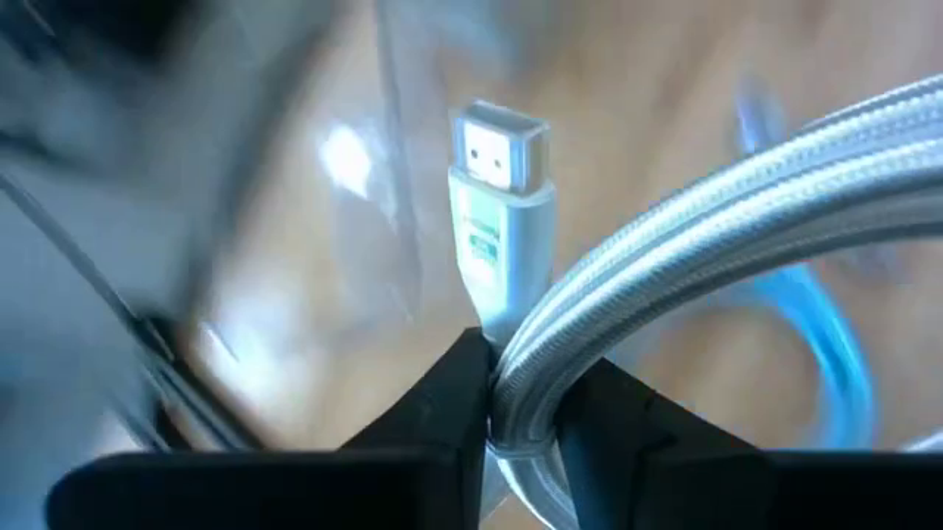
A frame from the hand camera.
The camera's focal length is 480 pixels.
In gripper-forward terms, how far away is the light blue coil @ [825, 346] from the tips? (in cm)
14.4

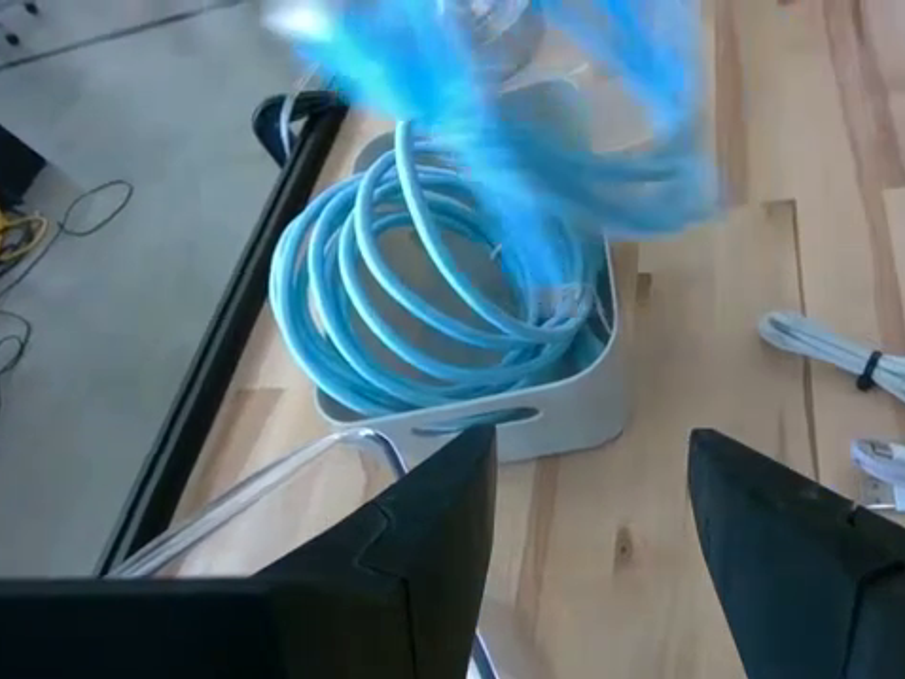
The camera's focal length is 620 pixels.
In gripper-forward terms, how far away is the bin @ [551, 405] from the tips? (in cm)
13.5

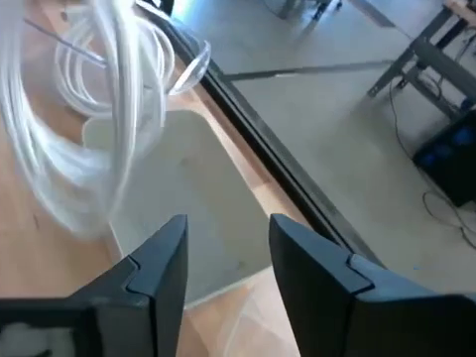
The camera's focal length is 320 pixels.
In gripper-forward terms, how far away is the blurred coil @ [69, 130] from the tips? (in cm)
28.8

